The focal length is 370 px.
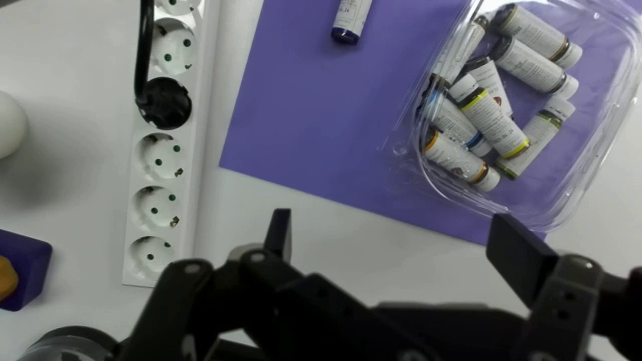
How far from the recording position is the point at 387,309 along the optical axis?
0.097 metres

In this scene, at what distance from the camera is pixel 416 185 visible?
0.349 metres

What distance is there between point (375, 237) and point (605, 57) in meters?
0.270

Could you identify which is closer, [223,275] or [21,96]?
[223,275]

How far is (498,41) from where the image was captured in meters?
0.318

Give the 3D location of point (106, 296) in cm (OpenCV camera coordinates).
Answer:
(-20.4, 10.8, 34.7)

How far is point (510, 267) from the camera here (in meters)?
0.143

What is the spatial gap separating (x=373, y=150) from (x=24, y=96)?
0.300 metres

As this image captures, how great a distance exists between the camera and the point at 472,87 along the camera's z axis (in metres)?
0.301

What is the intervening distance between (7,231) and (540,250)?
0.407 m

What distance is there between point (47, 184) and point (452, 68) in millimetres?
364

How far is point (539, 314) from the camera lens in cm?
8.5

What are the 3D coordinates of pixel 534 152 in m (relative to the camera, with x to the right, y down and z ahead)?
(0.186, -0.027, 0.324)

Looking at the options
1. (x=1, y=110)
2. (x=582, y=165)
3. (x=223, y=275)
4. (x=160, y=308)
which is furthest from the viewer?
(x=582, y=165)

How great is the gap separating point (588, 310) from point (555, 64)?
30.0 cm

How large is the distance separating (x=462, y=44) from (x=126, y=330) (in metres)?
0.402

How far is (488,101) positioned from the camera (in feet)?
0.984

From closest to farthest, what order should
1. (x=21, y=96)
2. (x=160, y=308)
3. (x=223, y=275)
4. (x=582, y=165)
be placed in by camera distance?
1. (x=160, y=308)
2. (x=223, y=275)
3. (x=21, y=96)
4. (x=582, y=165)

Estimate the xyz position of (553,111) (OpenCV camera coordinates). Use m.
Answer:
(0.198, -0.061, 0.315)

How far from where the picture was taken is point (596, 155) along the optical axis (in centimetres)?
34.9

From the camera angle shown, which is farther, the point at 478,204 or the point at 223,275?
the point at 478,204

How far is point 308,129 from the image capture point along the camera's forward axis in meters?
0.330

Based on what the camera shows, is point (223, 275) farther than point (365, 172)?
No
